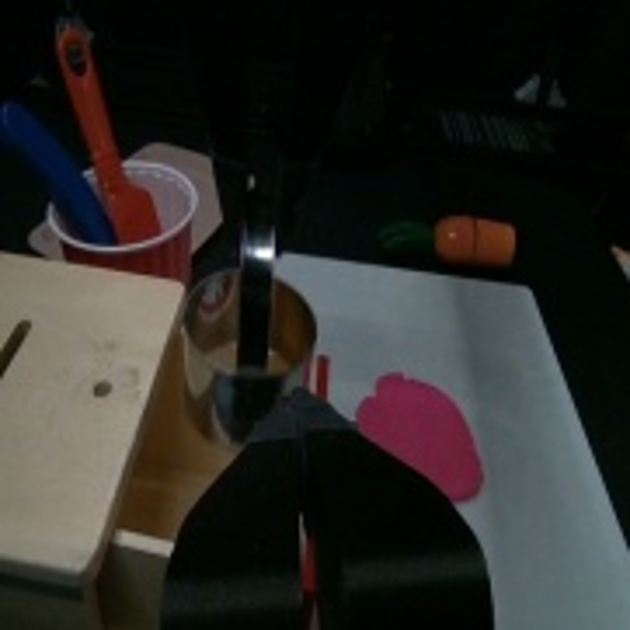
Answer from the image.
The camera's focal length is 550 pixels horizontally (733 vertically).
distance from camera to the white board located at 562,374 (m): 0.390
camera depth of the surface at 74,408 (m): 0.199
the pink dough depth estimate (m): 0.330
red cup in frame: yes
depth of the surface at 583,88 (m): 0.643
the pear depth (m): no pear in this image
